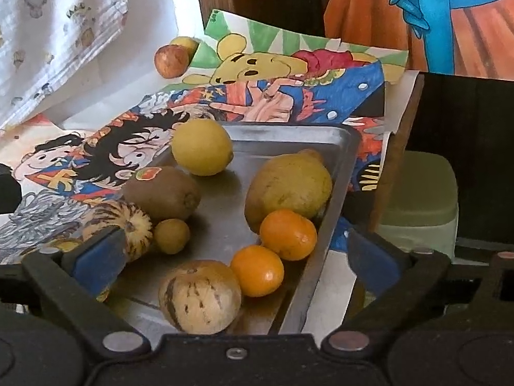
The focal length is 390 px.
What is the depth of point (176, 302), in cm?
19.4
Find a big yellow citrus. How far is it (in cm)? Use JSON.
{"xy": [288, 184], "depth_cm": 26.5}
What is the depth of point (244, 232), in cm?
29.7
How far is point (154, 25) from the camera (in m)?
0.735
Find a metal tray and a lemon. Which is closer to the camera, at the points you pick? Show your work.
Metal tray: at (232, 210), depth ≈ 32.5 cm
Lemon: at (201, 147), depth ≈ 36.0 cm
Depths: 32.5 < 36.0
Answer: metal tray
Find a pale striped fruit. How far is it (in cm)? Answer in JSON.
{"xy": [201, 296], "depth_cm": 19.4}
